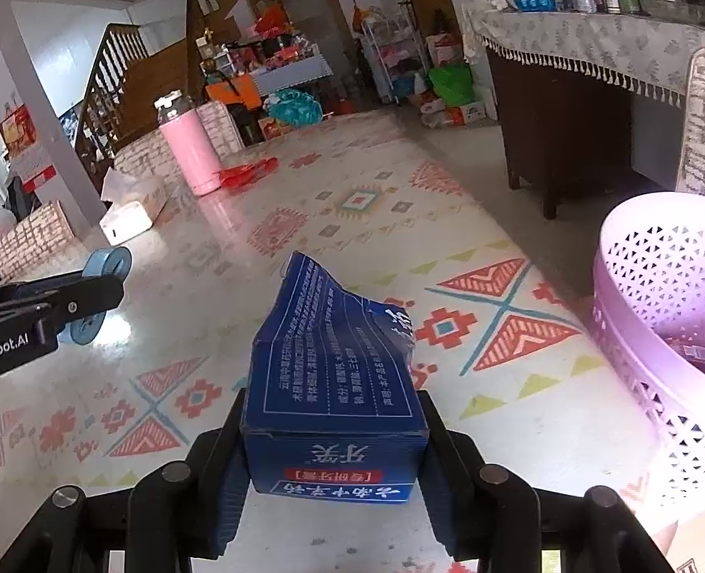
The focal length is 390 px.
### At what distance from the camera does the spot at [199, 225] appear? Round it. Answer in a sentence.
The depth is 0.5 m.

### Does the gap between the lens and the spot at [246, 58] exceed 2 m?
Yes.

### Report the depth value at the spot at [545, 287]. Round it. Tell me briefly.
0.2 m.

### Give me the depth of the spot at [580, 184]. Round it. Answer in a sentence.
I'd estimate 1.5 m.

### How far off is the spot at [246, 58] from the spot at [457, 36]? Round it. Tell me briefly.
1.9 m

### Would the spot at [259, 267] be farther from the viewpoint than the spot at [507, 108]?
No.

